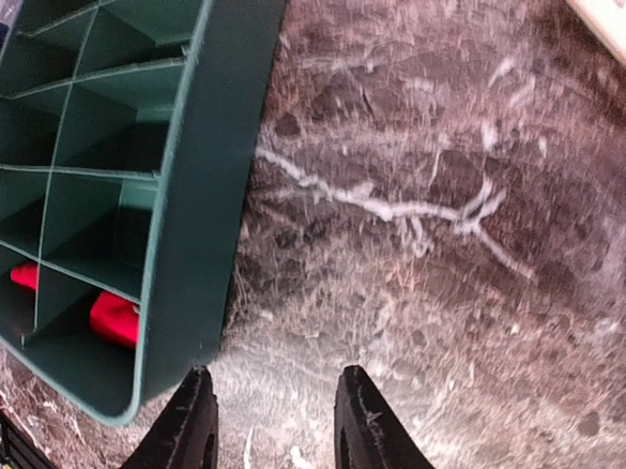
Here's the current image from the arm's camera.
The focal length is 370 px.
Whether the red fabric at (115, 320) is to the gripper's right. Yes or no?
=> no
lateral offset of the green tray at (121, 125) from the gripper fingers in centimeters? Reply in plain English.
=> The off-center distance of the green tray from the gripper centerline is 11.5 cm to the left.
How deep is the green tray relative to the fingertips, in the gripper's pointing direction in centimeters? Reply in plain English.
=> The gripper's remaining advance to be level with the green tray is 20.1 cm.
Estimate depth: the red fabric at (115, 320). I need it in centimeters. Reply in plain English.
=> The estimated depth of the red fabric at (115, 320) from the camera is 21.6 cm.
